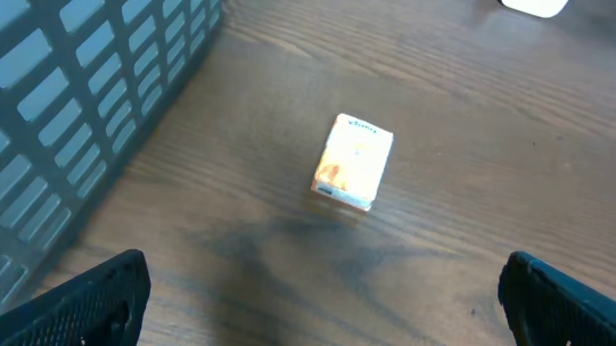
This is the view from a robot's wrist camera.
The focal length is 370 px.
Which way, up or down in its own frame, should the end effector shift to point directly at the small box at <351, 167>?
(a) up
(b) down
(b) down
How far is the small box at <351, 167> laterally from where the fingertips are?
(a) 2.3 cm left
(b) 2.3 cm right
(b) 2.3 cm right
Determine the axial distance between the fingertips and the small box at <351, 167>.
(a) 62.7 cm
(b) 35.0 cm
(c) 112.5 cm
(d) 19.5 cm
(d) 19.5 cm
